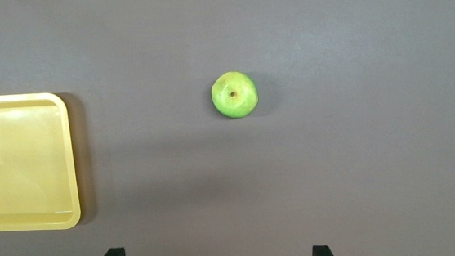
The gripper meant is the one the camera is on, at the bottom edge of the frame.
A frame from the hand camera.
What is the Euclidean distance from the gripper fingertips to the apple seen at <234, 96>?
~373 mm
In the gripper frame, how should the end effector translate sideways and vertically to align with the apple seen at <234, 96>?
5 mm to the right, 85 mm up
